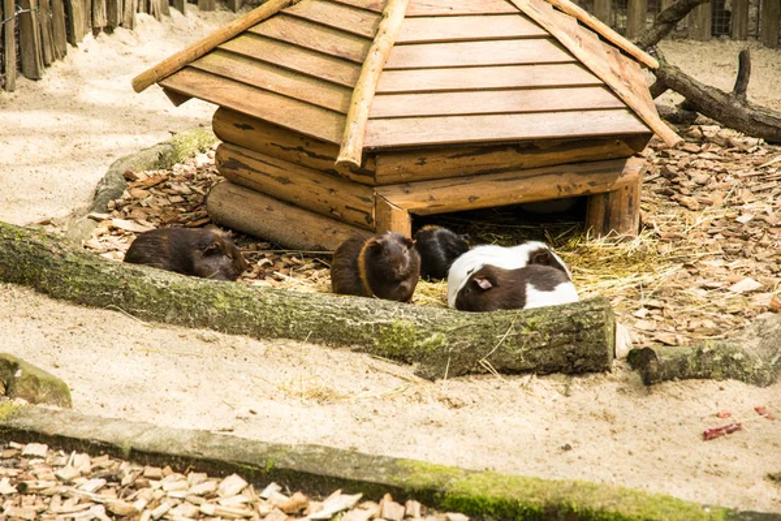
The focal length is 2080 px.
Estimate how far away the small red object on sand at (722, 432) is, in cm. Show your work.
Edge pixels: (702, 436), (742, 427)
Actual size: about 16.0 cm
Size in the image = sqrt((742 - 702)^2 + (436 - 427)^2) = 41 px
Depth = focal length * actual size / size in the image = 2080 * 16.0 / 41 = 811.7 cm
